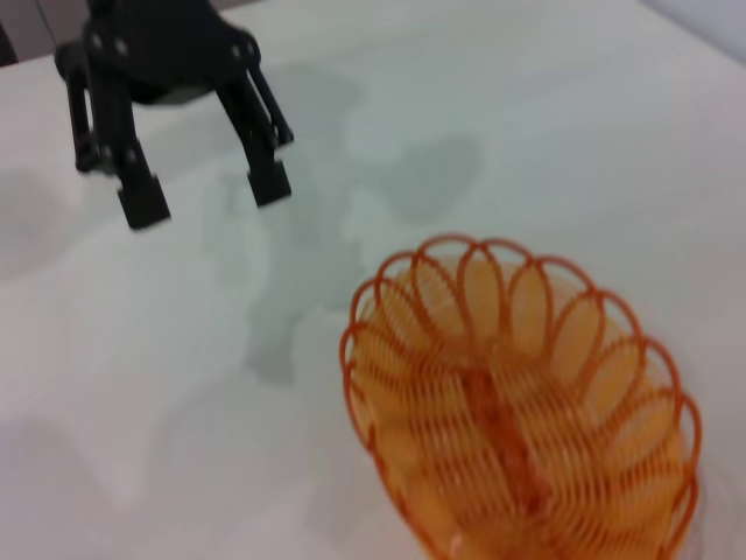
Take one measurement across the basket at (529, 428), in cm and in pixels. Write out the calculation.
Physical size ≈ 17.0 cm
Edge pixels: (346, 397), (689, 397)
Size in the image = 689 - 346 = 343 px
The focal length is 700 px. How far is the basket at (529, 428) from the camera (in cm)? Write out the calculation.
Distance = focal length · physical size / size in the image = 700 · 17.0 / 343 = 34.7 cm
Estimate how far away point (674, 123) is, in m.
0.513
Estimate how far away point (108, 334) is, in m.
0.404
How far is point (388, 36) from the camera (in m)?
0.629
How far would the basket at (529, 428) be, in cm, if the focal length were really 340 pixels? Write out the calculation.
Distance = focal length · physical size / size in the image = 340 · 17.0 / 343 = 16.9 cm
